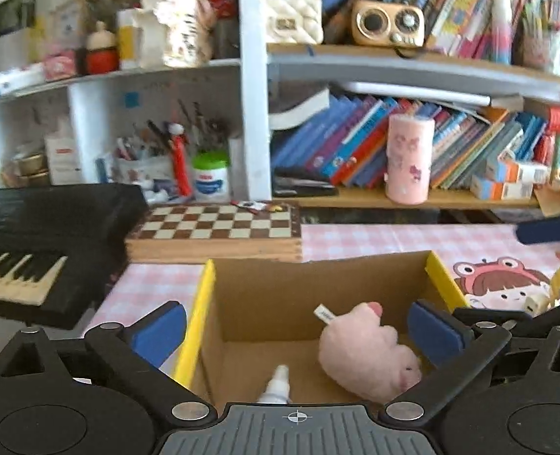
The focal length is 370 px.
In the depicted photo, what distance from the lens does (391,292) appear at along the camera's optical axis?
371 millimetres

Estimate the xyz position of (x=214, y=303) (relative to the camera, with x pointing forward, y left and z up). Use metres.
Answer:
(0.367, 0.067, -0.077)

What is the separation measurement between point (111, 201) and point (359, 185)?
0.50 m

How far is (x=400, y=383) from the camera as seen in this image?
29.6 cm

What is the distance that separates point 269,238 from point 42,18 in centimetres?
94.7

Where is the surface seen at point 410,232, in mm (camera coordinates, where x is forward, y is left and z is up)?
(647, -240, -10)

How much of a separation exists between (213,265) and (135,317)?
0.17 metres

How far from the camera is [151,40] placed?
1.688 feet

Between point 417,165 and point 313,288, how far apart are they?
380 millimetres

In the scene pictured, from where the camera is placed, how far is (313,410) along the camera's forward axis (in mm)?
61

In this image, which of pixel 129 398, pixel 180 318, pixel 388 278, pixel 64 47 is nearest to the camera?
pixel 129 398

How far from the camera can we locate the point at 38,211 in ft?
2.12

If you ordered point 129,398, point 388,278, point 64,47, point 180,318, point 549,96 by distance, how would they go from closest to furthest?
1. point 129,398
2. point 180,318
3. point 388,278
4. point 64,47
5. point 549,96

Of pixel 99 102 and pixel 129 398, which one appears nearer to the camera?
pixel 129 398

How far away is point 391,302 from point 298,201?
354 mm

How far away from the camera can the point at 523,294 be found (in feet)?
1.48

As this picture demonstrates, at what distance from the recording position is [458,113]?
660 mm

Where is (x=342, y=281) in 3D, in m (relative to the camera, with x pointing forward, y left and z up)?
(0.368, -0.064, -0.055)

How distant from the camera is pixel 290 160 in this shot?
0.73m

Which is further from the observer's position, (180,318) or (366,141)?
(366,141)

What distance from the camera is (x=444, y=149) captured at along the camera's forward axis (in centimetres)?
69.6

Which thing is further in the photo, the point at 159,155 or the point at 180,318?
the point at 159,155

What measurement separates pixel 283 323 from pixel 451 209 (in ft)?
1.68
